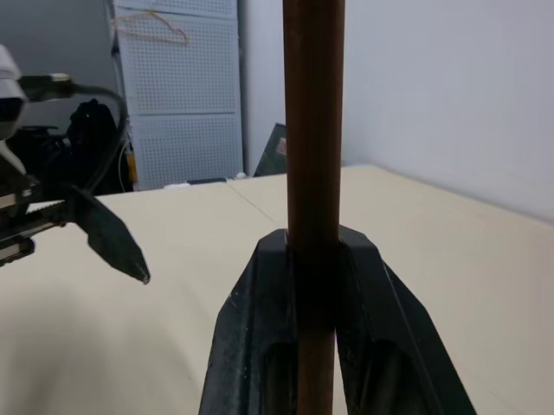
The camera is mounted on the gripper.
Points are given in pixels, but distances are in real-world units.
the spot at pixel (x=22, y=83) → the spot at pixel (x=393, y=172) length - 30.4 in
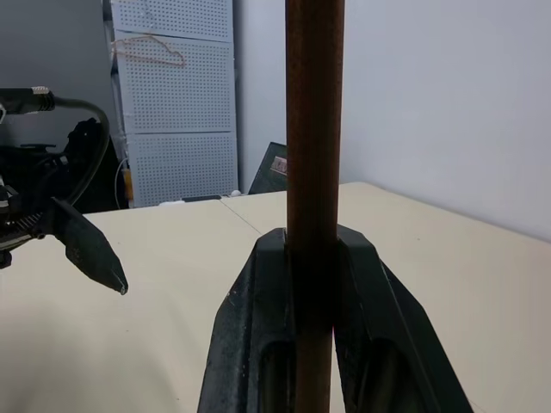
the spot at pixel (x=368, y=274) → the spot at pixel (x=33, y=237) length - 7.5 in
